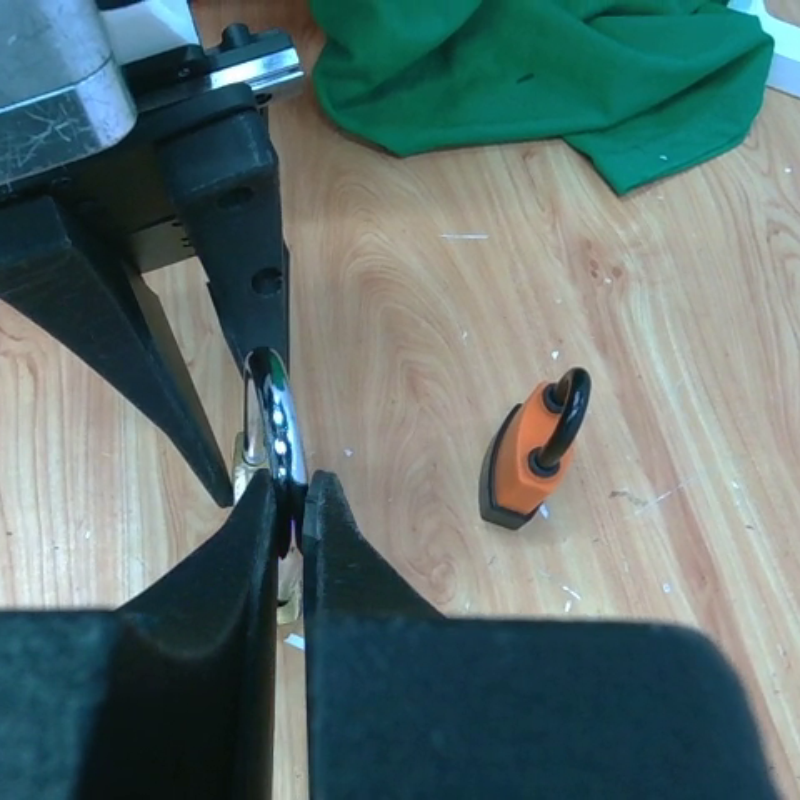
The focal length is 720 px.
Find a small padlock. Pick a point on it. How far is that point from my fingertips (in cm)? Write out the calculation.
Where the fingertips would meet: pixel (300, 490), depth ≈ 14.9 cm
Small padlock: pixel (530, 449), depth ≈ 24.5 cm
Ahead = object depth - fingertip depth = 24.5 - 14.9 = 9.6 cm
Right of the fingertips ≈ 7.5 cm
Down from the fingertips ≈ -0.1 cm
Total distance = √(ahead² + right² + down²) = √(9.6² + 7.5² + (-0.1)²) = 12.2 cm
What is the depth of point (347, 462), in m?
0.283
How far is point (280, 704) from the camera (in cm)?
4.7
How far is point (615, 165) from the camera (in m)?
0.355
